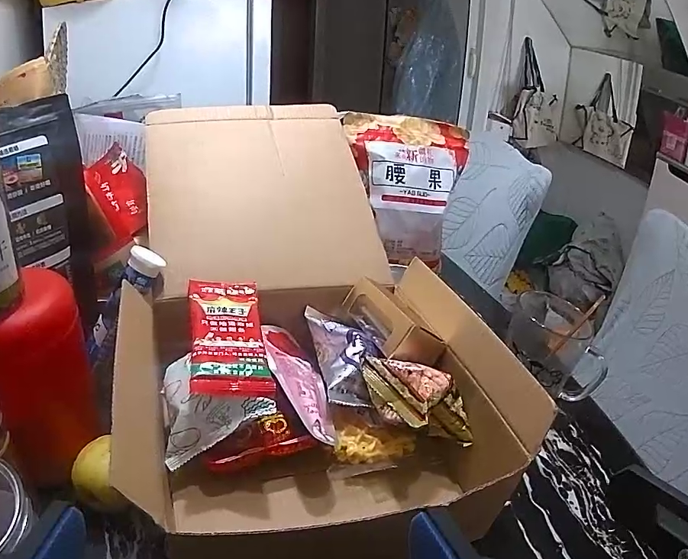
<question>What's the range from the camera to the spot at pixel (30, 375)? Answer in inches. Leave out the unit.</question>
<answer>9.6</answer>
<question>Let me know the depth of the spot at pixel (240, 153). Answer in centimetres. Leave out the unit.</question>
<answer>49.2</answer>
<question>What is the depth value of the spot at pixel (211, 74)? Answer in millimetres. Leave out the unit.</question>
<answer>975</answer>
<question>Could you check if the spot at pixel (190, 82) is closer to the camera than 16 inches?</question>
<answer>no</answer>
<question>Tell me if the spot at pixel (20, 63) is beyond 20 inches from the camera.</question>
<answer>yes</answer>
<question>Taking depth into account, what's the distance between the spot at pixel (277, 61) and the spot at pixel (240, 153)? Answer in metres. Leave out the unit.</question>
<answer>3.548</answer>
